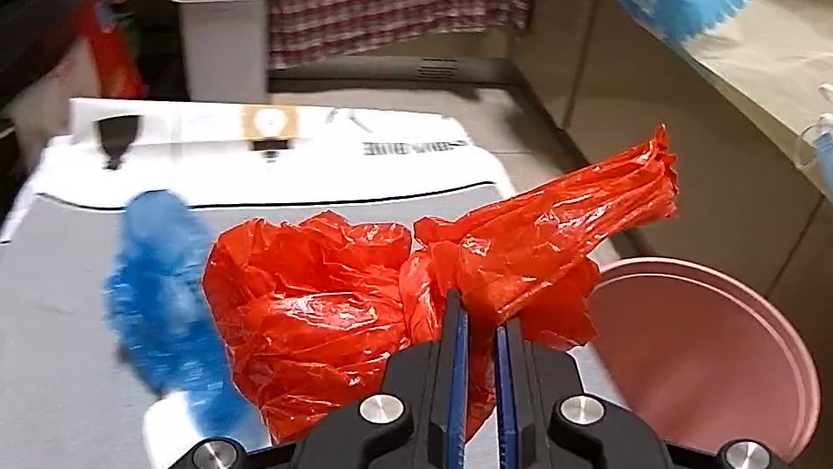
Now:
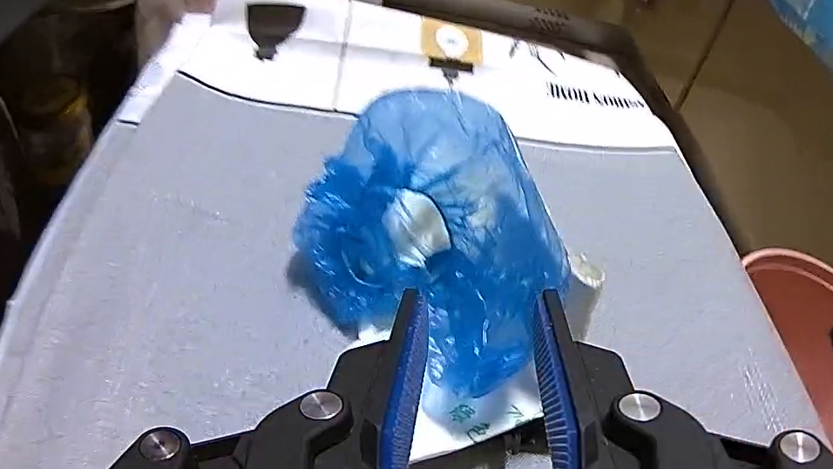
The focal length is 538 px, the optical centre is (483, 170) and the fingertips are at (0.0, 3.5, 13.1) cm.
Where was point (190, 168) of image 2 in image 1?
[48, 274]
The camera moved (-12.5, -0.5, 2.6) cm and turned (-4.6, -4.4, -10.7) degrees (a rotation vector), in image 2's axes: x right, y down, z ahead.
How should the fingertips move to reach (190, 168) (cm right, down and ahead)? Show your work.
Match in image 1: (48, 274)
Lens distortion: too large to triangulate
Depth ~ 30.2 cm
Right of the camera ~ -18.4 cm
Down from the camera ~ -0.1 cm
Offset = (right, down, depth) - fingertips = (-18.4, -0.1, 30.2) - (0.0, 3.5, 13.1) = (-18.4, -3.6, 17.1) cm
Would closing now pinch that exact spot? no
